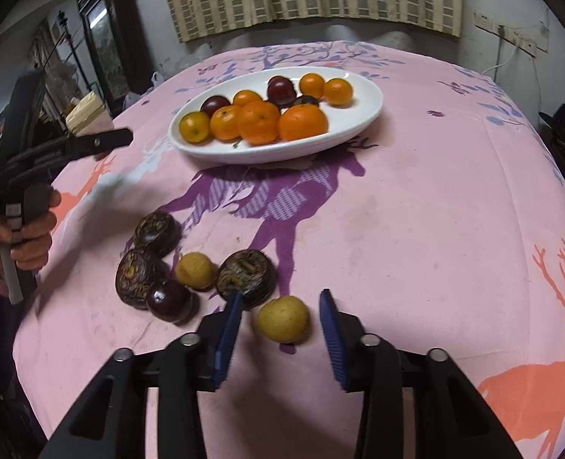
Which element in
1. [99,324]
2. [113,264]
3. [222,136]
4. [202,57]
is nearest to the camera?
[99,324]

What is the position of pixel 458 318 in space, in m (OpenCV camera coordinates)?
(0.104, 0.051, 0.102)

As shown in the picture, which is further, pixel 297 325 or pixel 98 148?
pixel 98 148

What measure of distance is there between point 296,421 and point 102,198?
0.317m

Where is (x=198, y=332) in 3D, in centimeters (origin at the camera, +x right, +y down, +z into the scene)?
(-3.2, 3.9, 8.0)

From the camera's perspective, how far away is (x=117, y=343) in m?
0.124

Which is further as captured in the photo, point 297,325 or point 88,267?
point 88,267

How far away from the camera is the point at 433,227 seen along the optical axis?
143mm

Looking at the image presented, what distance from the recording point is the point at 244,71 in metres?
0.421

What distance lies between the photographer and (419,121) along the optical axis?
22.8cm

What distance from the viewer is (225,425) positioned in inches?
3.55

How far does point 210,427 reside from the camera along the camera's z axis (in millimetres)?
90

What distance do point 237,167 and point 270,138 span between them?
42 millimetres

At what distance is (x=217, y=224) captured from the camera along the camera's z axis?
0.179 metres

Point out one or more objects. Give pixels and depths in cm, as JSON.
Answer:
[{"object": "small yellow fruit", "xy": [283, 319], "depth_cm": 10.8}]

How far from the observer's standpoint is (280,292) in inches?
5.45

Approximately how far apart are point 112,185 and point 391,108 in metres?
0.382

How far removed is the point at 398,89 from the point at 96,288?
0.467 metres
